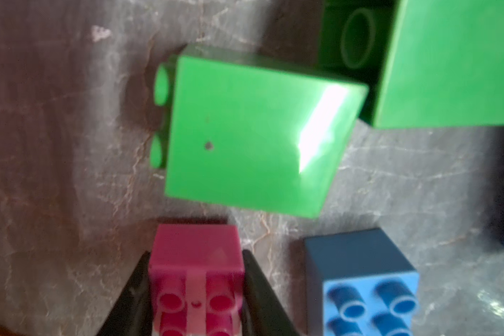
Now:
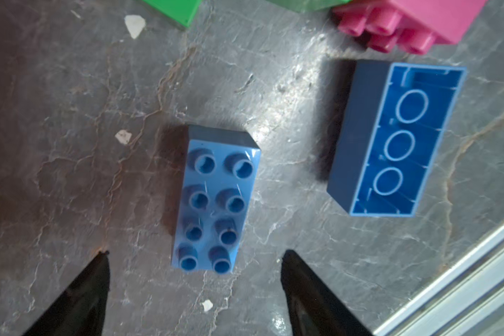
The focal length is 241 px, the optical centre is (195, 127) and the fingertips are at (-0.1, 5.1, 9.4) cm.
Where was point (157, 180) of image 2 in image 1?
[279, 292]
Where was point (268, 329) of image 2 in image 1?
out of view
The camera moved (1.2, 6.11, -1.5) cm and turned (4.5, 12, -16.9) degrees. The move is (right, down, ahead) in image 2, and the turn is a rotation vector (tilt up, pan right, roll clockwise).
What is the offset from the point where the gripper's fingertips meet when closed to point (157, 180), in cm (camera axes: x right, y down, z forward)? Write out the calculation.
In image 1: (279, 292)
Lens distortion: small
With the camera's turn undone = (279, 292) rotated by (-4.5, -12, 16.9) degrees = (175, 327)
Shift in y = 327 - 180 = 147 px
Pixels from centre = 327 - 127 = 200 px
Depth = (focal length × move down - pixels from centre × move ahead) / shift = (241 × 6.11 - 200 × (-1.5)) / 147 = (1472.51 - (-300)) / 147 = 1772.51 / 147 = 12.1 cm
Right of the camera = (x - centre x) × depth / focal length = (157 - 195) × 12.1 / 241 = -1.9 cm
Down from the camera = (y - centre y) × depth / focal length = (180 - 127) × 12.1 / 241 = 2.7 cm
Offset = (right, down, depth) - fingertips = (-1.9, 2.7, 12.1) - (-0.1, 5.1, 9.4) = (-1.8, -2.4, 2.7) cm
If I closed now, would that point be between the fingertips? no
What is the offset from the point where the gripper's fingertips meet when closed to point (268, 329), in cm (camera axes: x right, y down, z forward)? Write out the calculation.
In image 1: out of view, so can't triangulate
Depth by eye ≈ 16.4 cm
Right of the camera ≈ 5.0 cm
Down from the camera ≈ 12.9 cm
Offset = (right, down, depth) - fingertips = (5.0, 12.9, 16.4) - (-0.1, 5.1, 9.4) = (5.1, 7.8, 7.0) cm
If I closed now, would that point be between the fingertips? no
